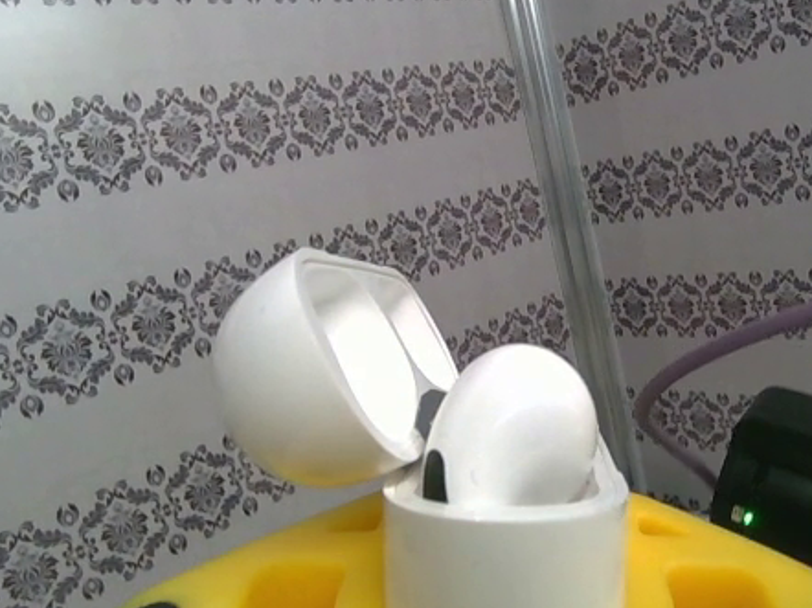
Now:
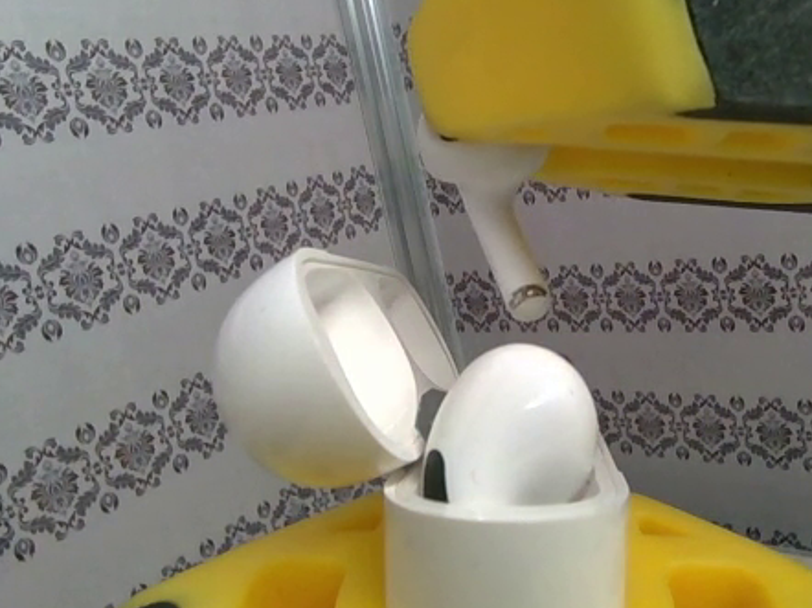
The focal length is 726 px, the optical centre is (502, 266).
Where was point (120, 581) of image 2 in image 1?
hidden
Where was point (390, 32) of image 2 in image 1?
[553, 53]
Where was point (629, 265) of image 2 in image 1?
[788, 272]
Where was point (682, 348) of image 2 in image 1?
out of view
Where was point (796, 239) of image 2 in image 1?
out of view
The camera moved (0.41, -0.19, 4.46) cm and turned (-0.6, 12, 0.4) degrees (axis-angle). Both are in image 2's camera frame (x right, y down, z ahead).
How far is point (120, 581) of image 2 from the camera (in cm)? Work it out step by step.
In image 1: hidden, so can't triangulate
Depth by eye ≈ 53.0 cm
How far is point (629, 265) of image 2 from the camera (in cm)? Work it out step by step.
In image 1: (788, 272)
Lens distortion: small
Corrected for the turn = (788, 272) rotated by (0.6, -12, -0.4) degrees = (624, 263)
Disparity in x = 624 − 629 = -5 px, too small to triangulate
Depth by eye ≈ 68.0 cm
